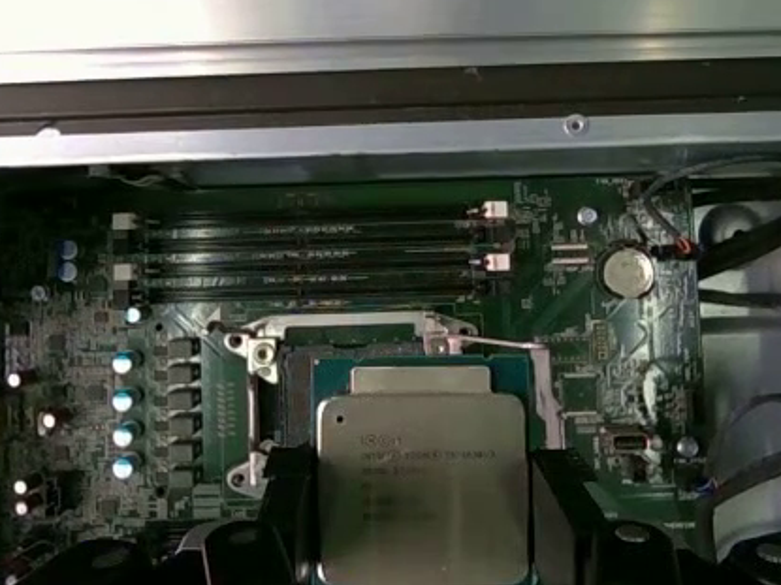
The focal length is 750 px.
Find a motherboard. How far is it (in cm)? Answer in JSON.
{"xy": [422, 330], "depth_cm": 30.3}
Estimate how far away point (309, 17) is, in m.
0.333
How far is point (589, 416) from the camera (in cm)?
30.1
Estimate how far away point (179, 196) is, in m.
0.312
